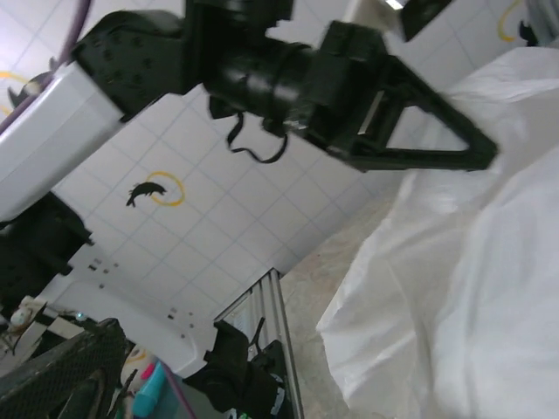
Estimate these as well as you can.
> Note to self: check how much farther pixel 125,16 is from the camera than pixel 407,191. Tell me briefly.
Approximately 0.034 m.
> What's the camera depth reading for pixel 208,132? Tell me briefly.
Maybe 0.648 m.
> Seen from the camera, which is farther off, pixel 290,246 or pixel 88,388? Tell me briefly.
Pixel 290,246, I'd say.
